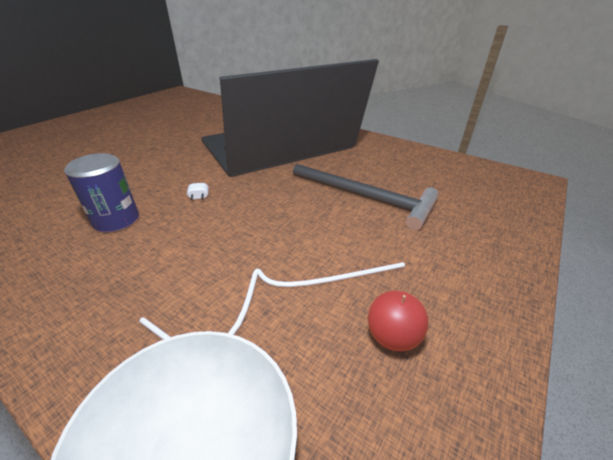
Pick the nearer of the surface at (172, 348) and the can at (103, 192).
1. the surface at (172, 348) 2. the can at (103, 192)
=> 1
Report the depth value at the hammer at (375, 194).
1. 116.5 centimeters 2. 60.0 centimeters
=> 2
How far does the laptop at (290, 115) lie from the point of view of this shot?
1. 6.8 centimeters 2. 30.4 centimeters 3. 64.2 centimeters 4. 14.4 centimeters
=> 3
depth check: the surface at (495, 365) vs the charger at (198, 191), which is farther
1. the charger at (198, 191) 2. the surface at (495, 365)
=> 1
What's the camera depth reading for the surface at (189, 366)?
1. 22.0 centimeters 2. 32.6 centimeters
=> 2
depth of the surface at (152, 346)
1. 31.1 centimeters 2. 61.9 centimeters 3. 15.6 centimeters
=> 1
Is the surface at (438, 267) nearer the camera than the surface at (162, 434), or is it the reverse?
1. the surface at (162, 434) 2. the surface at (438, 267)
=> 1
what is distance of the surface at (57, 238) to the camera
1. 25.4 centimeters 2. 52.3 centimeters 3. 12.3 centimeters
=> 2
